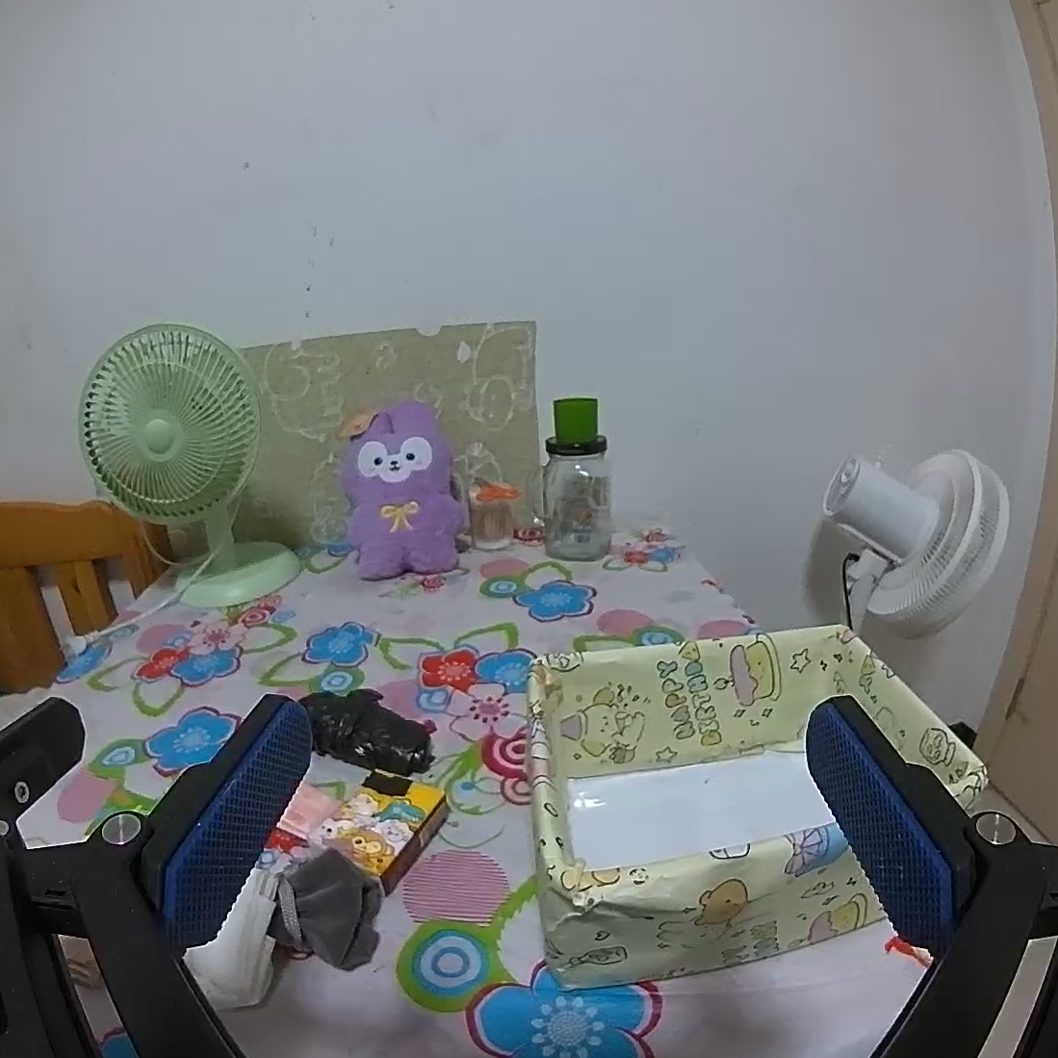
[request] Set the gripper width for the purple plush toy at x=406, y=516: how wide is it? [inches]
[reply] 5.0 inches
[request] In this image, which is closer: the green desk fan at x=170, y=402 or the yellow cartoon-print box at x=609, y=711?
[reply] the yellow cartoon-print box
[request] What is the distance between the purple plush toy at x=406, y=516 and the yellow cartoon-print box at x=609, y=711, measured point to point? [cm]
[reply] 41.7 centimeters
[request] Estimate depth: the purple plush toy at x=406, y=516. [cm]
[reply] 67.2 centimeters
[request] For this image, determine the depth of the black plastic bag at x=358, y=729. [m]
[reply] 0.371 meters
